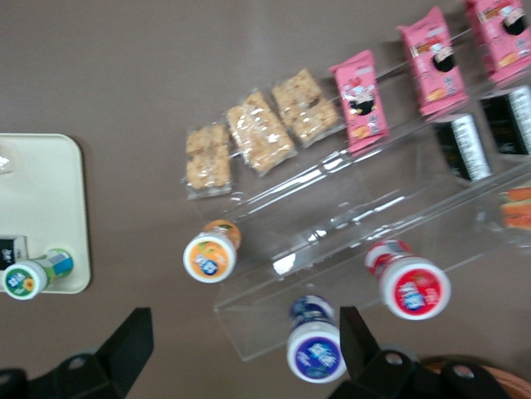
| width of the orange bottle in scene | 54 mm |
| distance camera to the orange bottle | 350 mm |
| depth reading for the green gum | 458 mm |
